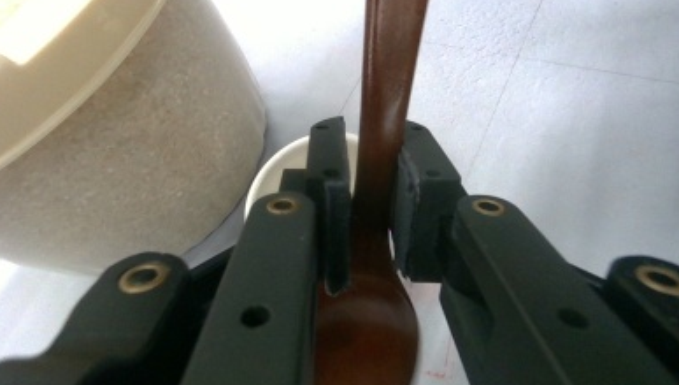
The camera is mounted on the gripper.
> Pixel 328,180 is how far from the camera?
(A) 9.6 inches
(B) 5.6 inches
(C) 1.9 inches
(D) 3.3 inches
(D) 3.3 inches
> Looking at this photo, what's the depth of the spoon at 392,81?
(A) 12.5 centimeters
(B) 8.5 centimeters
(B) 8.5 centimeters
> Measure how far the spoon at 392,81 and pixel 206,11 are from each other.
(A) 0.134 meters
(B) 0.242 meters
(A) 0.134 meters
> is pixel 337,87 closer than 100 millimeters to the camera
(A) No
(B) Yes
(A) No
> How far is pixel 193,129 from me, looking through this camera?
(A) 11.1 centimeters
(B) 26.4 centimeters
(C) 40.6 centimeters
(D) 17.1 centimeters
(D) 17.1 centimeters
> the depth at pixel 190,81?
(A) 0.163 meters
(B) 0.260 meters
(A) 0.163 meters
